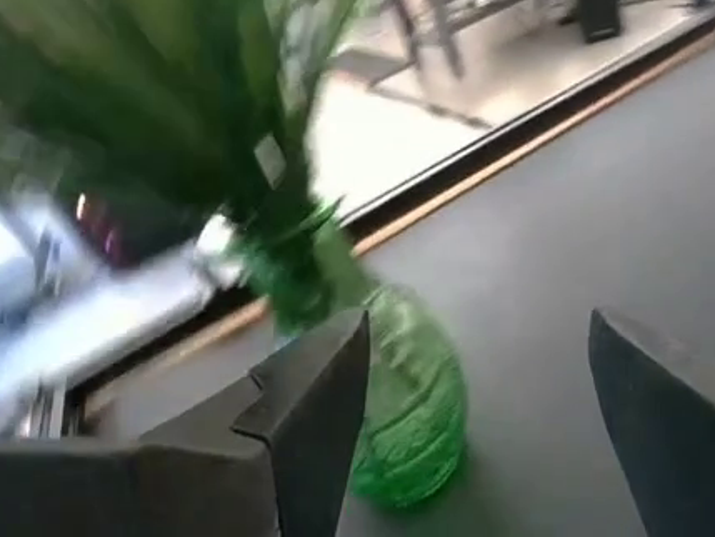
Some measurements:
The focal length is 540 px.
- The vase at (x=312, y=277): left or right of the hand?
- Left!
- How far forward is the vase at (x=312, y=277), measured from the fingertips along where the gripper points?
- 6.5 cm in the pointing direction.
